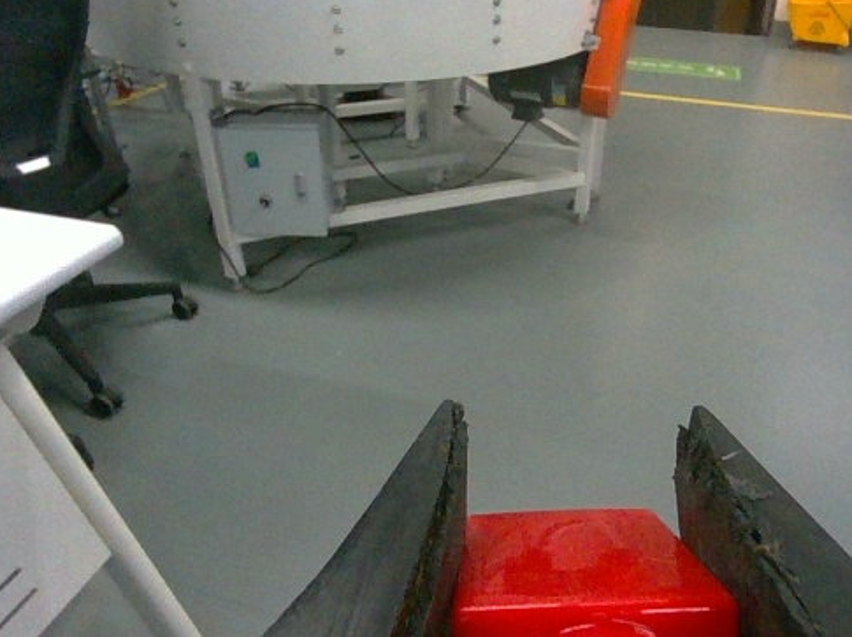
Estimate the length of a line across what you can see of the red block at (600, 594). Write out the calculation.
Real size ≈ 3.1 cm
Edges: (457, 594), (729, 594)
Apparent size = 729 - 457 = 272 px
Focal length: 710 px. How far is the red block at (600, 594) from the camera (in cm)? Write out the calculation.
Distance = focal length × real size / apparent size = 710 × 3.1 / 272 = 8.1 cm
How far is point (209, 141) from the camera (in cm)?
180.0
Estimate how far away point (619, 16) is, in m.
2.002
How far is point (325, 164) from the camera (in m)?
1.878
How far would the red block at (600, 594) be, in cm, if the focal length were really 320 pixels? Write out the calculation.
Distance = focal length × real size / apparent size = 320 × 3.1 / 272 = 3.6 cm
